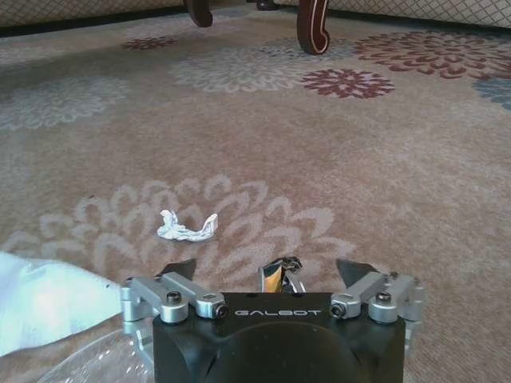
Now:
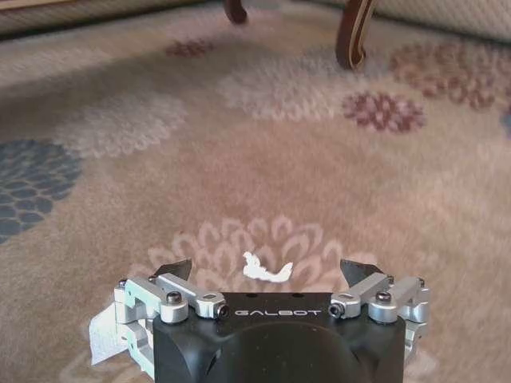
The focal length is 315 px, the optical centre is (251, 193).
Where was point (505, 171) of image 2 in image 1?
[483, 126]
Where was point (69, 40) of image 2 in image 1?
[23, 41]
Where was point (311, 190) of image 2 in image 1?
[259, 150]
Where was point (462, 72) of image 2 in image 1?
[431, 52]
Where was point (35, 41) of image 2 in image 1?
out of view
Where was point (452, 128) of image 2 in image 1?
[422, 93]
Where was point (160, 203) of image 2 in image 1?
[73, 169]
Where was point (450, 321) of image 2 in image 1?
[431, 278]
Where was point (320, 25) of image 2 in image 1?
[286, 24]
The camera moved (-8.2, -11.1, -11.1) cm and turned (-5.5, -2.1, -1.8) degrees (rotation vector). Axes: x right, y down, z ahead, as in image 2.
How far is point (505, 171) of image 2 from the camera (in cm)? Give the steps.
Same point in image 1: (483, 126)
Lens distortion: small
With the camera's turn undone = (483, 126) rotated by (5.5, 2.1, 1.8) degrees = (510, 99)
Disparity in y = 99 - 171 = -72 px
Pixels from centre = 99 - 193 = -94 px
Depth = (focal length * move down - pixels from centre * move ahead) / disparity = (315 * (-11.1) - (-94) * (-11.1)) / (-72) = (-3496.5 - 1043.4) / (-72) = -4539.9 / (-72) = 63.1 cm
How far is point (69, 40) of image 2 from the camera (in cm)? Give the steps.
Same point in image 1: (23, 41)
Lens distortion: small
With the camera's turn undone = (23, 41) rotated by (5.5, 2.1, 1.8) degrees = (34, -1)
Disparity in y = -1 - 40 = -41 px
Pixels from centre = -1 - 193 = -194 px
Depth = (focal length * move down - pixels from centre * move ahead) / disparity = (315 * (-11.1) - (-194) * (-11.1)) / (-41) = (-3496.5 - 2153.4) / (-41) = -5649.9 / (-41) = 137.8 cm
